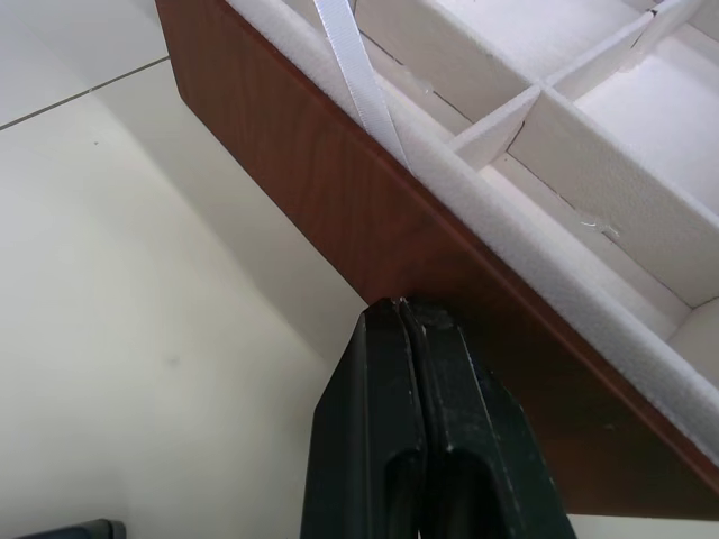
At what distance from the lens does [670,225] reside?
0.126 meters

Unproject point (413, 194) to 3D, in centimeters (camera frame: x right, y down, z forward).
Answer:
(0.9, -1.3, 7.6)

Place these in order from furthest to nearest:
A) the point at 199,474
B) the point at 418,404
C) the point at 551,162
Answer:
1. the point at 551,162
2. the point at 199,474
3. the point at 418,404

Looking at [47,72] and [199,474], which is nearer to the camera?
[199,474]

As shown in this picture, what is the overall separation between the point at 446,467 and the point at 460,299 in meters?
0.032

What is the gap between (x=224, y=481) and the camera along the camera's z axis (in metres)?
0.101

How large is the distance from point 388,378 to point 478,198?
3.1 cm

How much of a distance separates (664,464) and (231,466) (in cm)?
8.5

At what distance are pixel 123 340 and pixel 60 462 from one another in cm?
2.9

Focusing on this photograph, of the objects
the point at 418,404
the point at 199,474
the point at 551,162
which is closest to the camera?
the point at 418,404

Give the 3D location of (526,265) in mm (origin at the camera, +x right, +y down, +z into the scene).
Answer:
(26, -1, 69)

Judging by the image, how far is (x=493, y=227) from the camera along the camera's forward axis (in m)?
0.070

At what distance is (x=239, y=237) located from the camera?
5.05 inches

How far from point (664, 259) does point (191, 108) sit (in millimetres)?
157

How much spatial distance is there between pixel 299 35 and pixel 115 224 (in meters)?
0.080

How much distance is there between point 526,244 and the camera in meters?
0.067

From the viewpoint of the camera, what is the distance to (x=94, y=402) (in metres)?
0.105

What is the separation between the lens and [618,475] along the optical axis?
7.7 cm

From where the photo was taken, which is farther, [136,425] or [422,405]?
[136,425]

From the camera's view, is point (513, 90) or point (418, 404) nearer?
point (418, 404)

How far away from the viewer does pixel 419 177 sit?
7.6 cm

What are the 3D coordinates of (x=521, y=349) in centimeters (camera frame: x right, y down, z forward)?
(2.8, 1.4, 7.6)

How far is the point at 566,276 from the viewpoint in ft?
0.214
